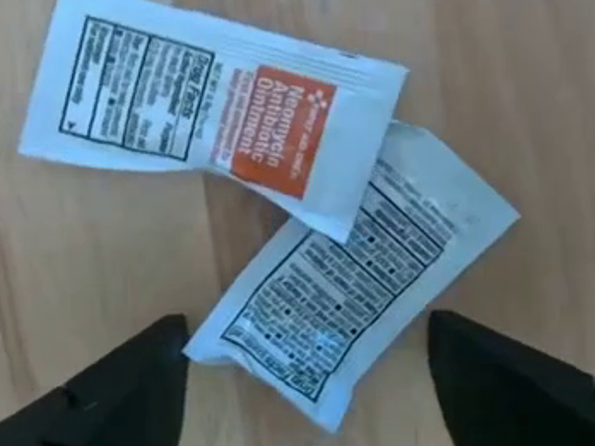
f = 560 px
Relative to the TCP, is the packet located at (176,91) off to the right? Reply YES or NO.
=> NO
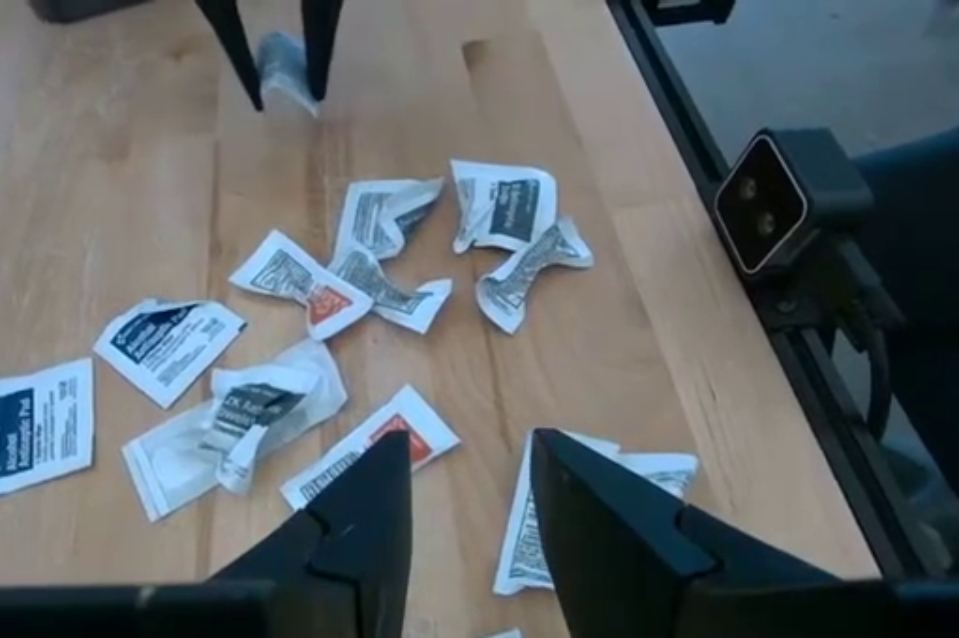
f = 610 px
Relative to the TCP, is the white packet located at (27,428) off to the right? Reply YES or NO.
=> NO
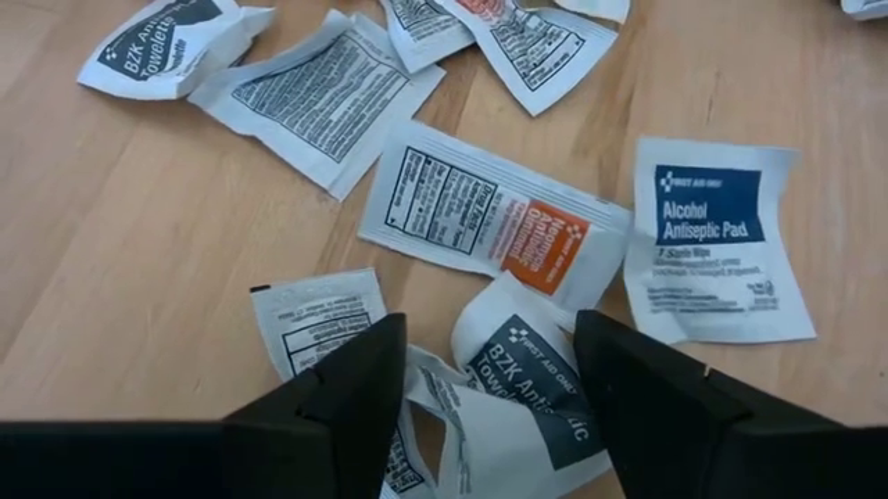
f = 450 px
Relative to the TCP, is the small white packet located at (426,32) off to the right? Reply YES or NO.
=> NO
